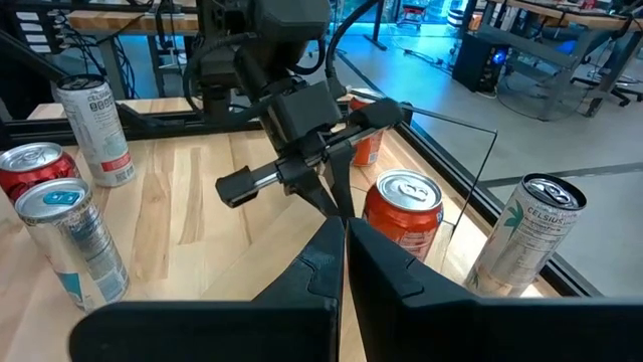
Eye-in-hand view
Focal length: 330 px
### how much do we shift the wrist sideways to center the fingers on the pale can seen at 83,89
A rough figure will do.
I'd say 0.30 m left.

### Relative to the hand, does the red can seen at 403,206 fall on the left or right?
The red can seen at 403,206? right.

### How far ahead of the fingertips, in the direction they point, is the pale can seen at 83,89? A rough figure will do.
0.32 m along the approach axis.

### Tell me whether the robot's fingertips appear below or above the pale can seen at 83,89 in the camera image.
The robot's fingertips appear below the pale can seen at 83,89 in the camera image.

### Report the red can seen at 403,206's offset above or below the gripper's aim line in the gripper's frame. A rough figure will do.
Move the gripper 0.05 m down.

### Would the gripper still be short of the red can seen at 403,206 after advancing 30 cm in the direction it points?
No.

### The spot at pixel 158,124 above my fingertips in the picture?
Yes.

